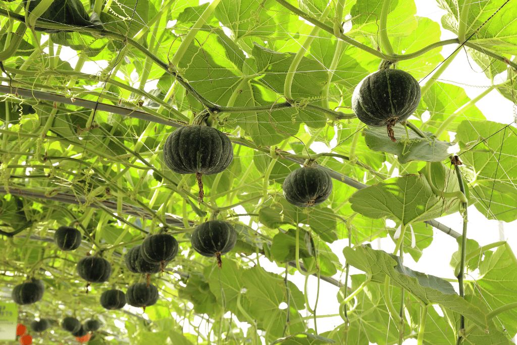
I need to know which is nearer the camera, the spot at pixel (487, 275) or the spot at pixel (404, 97).
=> It looks like the spot at pixel (404, 97) is nearer.
The small pumpkin at (197, 150) is how far from the spot at pixel (404, 97)?
=> Approximately 0.450 m.
Please estimate how far the spot at pixel (487, 275) lies from the spot at pixel (488, 177).
=> roughly 0.304 m
depth from camera for the spot at pixel (488, 177)
=> I'd say 1.602 m.
Where along the depth axis is the small pumpkin at (197, 150), counting from the camera?
=> Depth: 1.195 m.
Compute the depth of the spot at pixel (192, 151) in camera coordinates.
=> Depth: 1.195 m.
